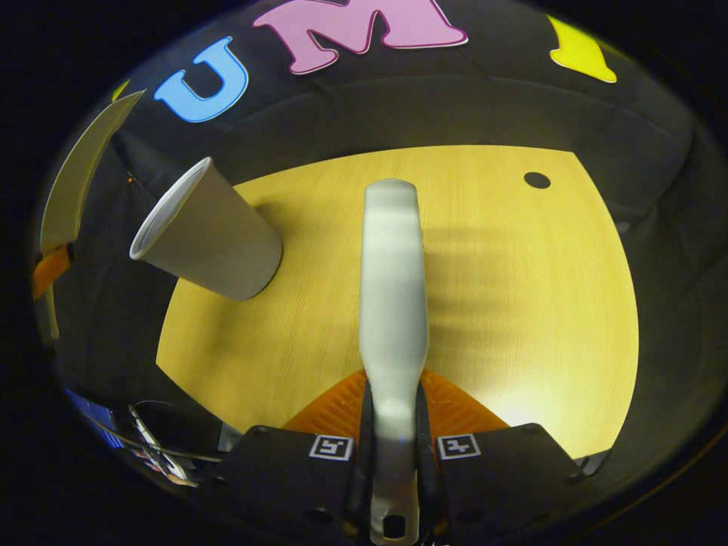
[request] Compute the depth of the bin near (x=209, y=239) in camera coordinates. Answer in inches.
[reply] 9.7 inches.
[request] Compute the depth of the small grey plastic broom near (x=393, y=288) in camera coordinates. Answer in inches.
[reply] 4.1 inches.
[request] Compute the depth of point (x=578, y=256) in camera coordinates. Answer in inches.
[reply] 8.7 inches.
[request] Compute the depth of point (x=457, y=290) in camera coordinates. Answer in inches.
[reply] 10.6 inches.
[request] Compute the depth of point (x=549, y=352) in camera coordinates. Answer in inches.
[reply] 7.6 inches.
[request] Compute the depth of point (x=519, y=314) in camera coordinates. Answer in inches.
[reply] 9.0 inches.
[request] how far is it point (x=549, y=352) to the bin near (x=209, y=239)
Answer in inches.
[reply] 16.3 inches.
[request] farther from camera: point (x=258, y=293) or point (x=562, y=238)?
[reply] Point (x=258, y=293).
